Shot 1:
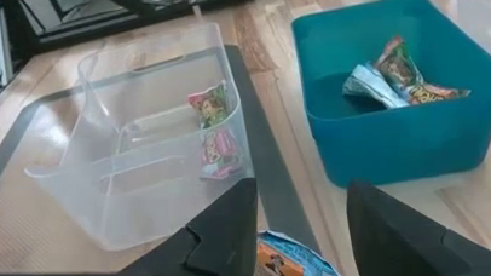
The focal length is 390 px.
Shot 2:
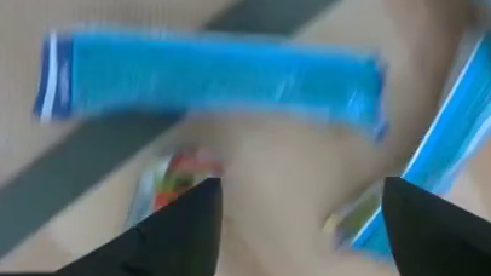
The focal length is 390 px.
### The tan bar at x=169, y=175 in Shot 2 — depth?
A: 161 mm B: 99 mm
A

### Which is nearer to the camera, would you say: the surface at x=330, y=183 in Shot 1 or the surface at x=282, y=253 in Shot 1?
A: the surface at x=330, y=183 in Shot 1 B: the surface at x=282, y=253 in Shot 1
B

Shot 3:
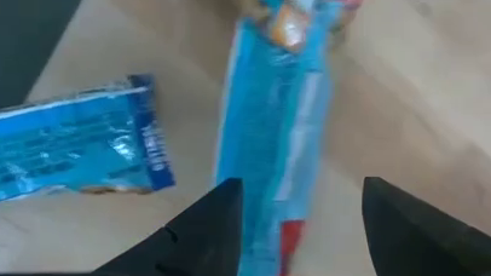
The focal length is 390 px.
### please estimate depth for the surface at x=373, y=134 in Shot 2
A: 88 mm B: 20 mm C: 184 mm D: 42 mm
C

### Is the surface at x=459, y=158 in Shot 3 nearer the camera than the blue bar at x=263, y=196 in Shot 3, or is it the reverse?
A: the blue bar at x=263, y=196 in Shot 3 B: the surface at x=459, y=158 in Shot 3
A

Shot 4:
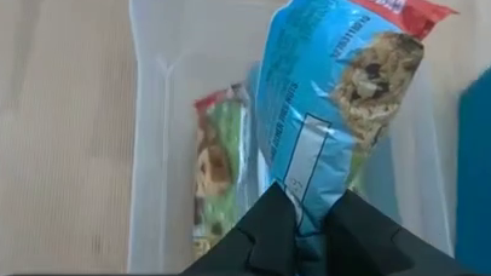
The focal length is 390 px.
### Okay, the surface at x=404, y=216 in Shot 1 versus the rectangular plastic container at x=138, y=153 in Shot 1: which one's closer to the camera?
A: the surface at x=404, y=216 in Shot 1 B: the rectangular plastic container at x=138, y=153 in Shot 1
A

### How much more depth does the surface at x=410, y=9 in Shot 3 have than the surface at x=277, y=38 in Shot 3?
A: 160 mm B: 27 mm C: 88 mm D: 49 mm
B

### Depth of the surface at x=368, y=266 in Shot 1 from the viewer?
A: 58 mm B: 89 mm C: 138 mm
B

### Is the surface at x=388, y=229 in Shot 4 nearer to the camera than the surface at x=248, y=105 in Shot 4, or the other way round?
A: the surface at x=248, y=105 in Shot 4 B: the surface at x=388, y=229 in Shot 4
B

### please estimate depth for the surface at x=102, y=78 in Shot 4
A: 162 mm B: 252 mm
B

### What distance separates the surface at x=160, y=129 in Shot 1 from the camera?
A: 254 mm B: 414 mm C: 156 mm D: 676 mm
B

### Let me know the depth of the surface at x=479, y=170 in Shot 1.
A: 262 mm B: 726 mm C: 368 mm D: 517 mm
A

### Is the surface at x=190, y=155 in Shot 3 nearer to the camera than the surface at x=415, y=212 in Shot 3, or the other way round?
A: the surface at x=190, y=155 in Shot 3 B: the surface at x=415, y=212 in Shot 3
B

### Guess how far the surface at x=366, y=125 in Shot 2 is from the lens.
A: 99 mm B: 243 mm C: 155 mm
C

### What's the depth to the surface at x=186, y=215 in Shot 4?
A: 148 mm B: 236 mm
B

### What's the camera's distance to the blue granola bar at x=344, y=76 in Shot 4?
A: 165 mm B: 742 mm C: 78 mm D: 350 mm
C

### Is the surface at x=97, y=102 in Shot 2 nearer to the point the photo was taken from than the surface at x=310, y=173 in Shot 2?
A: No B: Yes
B

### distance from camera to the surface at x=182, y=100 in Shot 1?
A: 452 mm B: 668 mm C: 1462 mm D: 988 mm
A

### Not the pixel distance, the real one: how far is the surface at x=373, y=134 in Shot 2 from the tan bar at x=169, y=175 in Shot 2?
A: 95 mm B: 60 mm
A

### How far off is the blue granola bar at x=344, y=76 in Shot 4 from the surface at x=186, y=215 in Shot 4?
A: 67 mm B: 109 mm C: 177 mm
C

